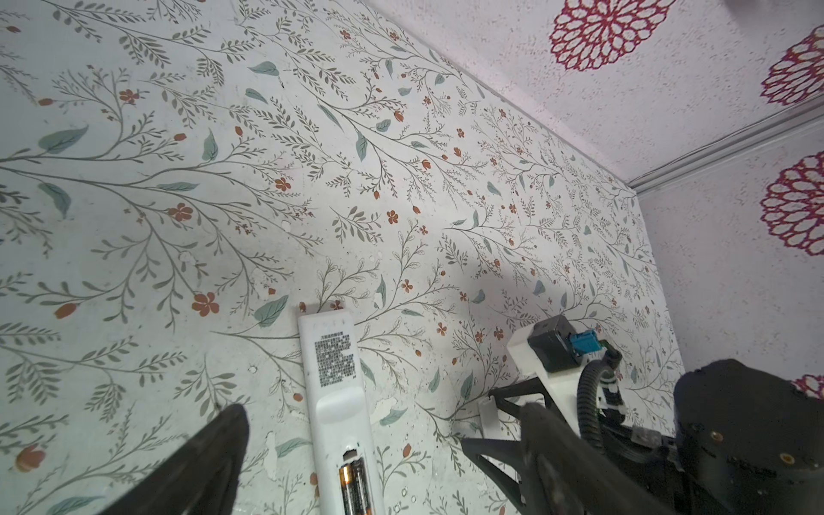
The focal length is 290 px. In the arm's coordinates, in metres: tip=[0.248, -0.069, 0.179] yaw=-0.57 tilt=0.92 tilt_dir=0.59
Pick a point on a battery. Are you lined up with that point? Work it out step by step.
Battery: at (347, 478)
Spot straight below the gripper: (286, 390)
Offset right in the picture ≈ 0.050 m
Offset up in the picture ≈ -0.061 m
Picture right, in the arm's axes = (cos(yaw), sin(yaw)) = (cos(-0.57), sin(-0.57)) = (0.842, -0.540)
Picture up, in the arm's axes = (-sin(yaw), cos(yaw)) = (0.540, 0.842)
Move = offset right × picture right + offset up × picture up = 0.050 × (0.842, -0.540) + (-0.061) × (0.540, 0.842) = (0.009, -0.078) m
Goal = tip + move = (0.248, -0.069) + (0.009, -0.078) = (0.257, -0.147) m
Distance to move = √(0.009² + (-0.078)²) = 0.079 m
Lined up (within 0.02 m)? 0.079 ≥ 0.02, so no
